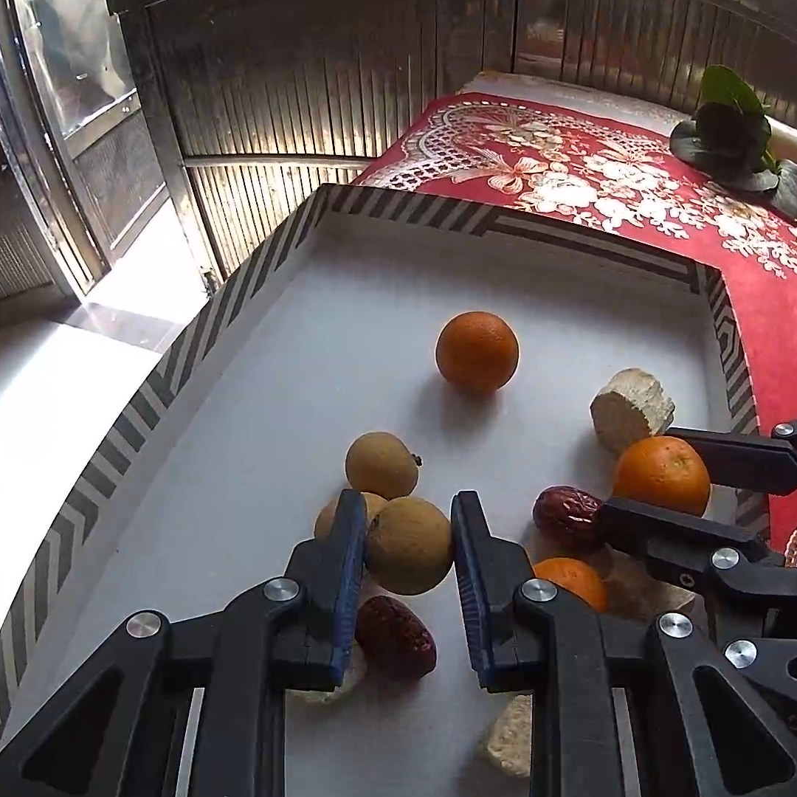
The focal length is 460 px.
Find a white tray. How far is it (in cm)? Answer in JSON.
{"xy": [328, 357], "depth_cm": 20.2}
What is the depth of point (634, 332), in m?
0.207
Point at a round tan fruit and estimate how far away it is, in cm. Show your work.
Pixel: (409, 536)
Edges: (408, 497), (408, 595)
Size in the image = 595 - 497 = 98 px
True size ≈ 2.5 cm
Depth = focal length · true size / size in the image = 460 · 2.5 / 98 = 11.7 cm
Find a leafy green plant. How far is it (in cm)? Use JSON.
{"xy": [725, 140], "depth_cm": 31.9}
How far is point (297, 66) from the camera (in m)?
0.656
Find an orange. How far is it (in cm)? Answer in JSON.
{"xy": [660, 470], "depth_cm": 12.2}
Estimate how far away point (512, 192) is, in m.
0.296
